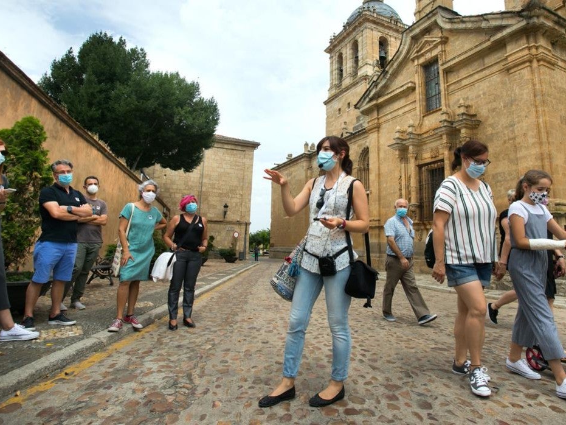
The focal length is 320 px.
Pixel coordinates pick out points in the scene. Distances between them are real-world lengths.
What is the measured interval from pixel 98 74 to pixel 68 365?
1957 cm

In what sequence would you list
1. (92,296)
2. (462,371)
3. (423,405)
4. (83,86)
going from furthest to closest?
(83,86), (92,296), (462,371), (423,405)

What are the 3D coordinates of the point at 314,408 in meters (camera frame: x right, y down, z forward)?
(0.22, 1.33, 2.19)

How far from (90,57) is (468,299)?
21.9 metres

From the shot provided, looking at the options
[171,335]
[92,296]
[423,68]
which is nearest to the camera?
[171,335]

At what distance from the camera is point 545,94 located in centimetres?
961

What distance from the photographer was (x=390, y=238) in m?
5.15

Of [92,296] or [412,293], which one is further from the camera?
[92,296]

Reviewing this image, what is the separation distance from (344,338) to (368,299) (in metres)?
0.42

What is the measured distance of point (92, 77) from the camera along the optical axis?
18173 millimetres

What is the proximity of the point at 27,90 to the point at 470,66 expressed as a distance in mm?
14270

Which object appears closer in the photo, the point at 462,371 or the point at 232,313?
the point at 462,371

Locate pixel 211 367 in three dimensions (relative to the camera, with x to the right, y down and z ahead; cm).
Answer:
(-62, 139, 300)

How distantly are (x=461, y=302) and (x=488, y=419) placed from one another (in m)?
0.88

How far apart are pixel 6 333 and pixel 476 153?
15.7 ft

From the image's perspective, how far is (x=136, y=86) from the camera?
18.5 meters

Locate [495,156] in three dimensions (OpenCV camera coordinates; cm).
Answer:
(776, -203, 1097)

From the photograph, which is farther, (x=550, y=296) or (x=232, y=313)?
(x=232, y=313)

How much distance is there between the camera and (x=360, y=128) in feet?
83.1

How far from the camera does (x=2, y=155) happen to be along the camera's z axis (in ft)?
12.2

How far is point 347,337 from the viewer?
7.43 ft

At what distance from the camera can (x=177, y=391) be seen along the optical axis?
2504 millimetres

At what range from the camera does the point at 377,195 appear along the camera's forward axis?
53.4 ft
